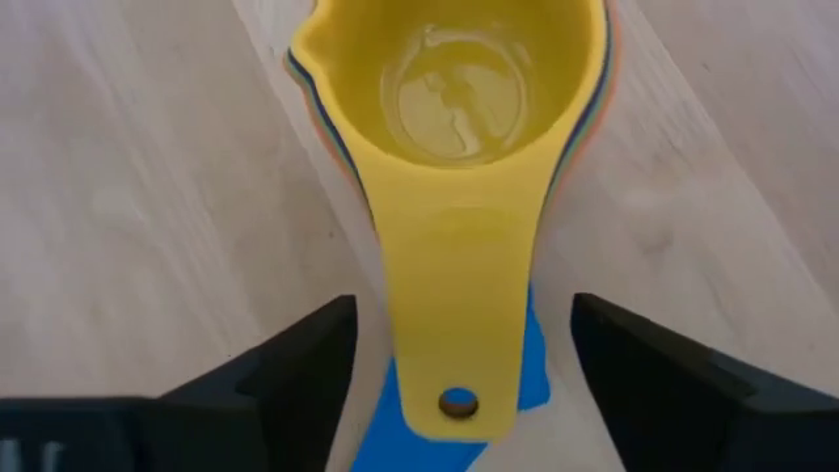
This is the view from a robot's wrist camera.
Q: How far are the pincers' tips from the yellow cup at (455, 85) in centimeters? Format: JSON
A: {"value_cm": 6.3}
